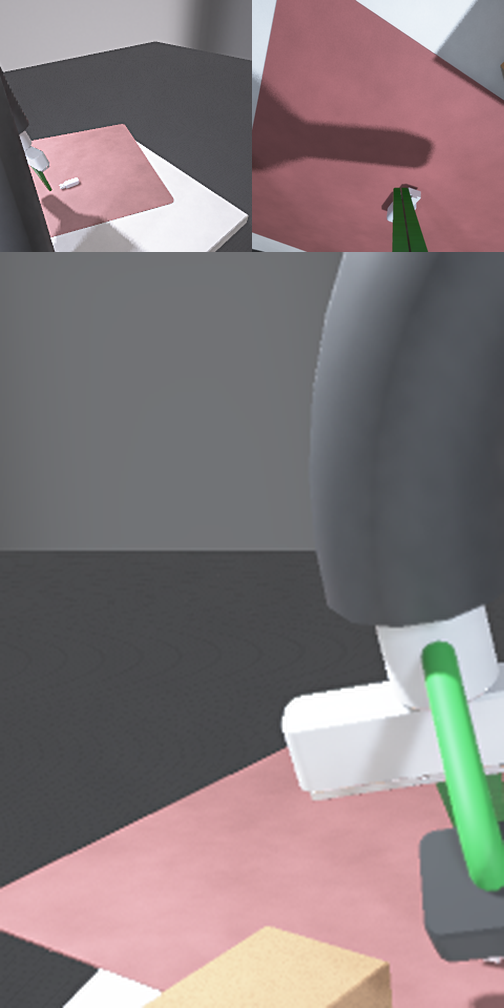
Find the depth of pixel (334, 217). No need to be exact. 245 mm
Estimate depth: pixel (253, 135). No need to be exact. 172 mm
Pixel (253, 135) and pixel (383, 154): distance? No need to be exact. 109 mm
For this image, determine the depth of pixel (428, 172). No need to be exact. 170 mm
